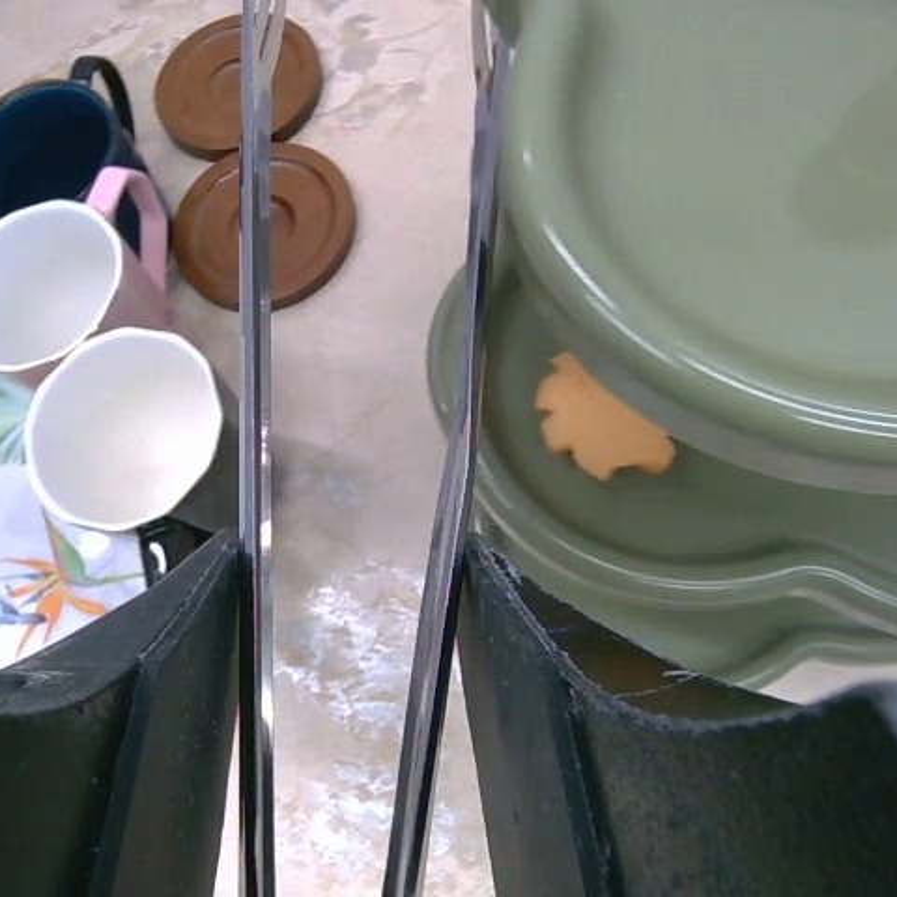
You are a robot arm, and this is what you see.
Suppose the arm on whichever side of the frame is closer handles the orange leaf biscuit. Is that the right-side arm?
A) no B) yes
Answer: B) yes
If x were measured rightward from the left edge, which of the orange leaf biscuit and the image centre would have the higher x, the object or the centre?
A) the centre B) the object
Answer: B) the object
